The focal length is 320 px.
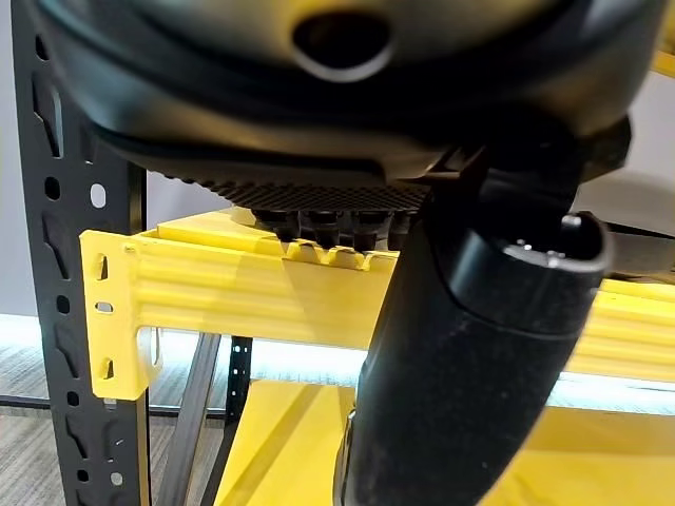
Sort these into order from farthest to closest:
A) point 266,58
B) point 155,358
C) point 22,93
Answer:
point 155,358
point 22,93
point 266,58

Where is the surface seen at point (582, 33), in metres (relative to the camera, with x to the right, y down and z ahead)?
(0.034, -0.035, 0.047)

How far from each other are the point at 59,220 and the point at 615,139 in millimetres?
236

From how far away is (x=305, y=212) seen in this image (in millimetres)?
90

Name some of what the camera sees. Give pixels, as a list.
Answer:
- dark upright post [78, 212]

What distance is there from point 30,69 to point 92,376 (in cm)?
17.0

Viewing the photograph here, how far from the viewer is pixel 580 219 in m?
0.063

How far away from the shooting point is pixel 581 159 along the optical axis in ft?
0.202

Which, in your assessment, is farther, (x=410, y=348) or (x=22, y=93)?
(x=22, y=93)

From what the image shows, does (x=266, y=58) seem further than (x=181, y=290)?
No

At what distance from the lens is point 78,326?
0.606 feet

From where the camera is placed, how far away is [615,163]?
6.9 centimetres

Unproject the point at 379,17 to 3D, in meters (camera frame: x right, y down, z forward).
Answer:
(0.004, -0.034, 0.043)

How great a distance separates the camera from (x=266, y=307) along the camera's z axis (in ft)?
0.603

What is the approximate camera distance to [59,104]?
159 millimetres

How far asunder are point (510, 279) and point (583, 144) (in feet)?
0.098

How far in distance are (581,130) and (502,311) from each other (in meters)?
0.037

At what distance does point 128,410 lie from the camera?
207mm
